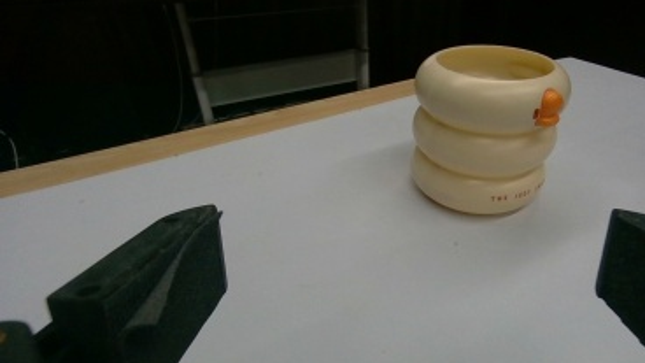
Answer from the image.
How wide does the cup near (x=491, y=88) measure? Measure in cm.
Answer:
Just about 9.7 centimetres.
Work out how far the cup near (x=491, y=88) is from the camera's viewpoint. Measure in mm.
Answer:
Roughly 226 millimetres from the viewpoint.
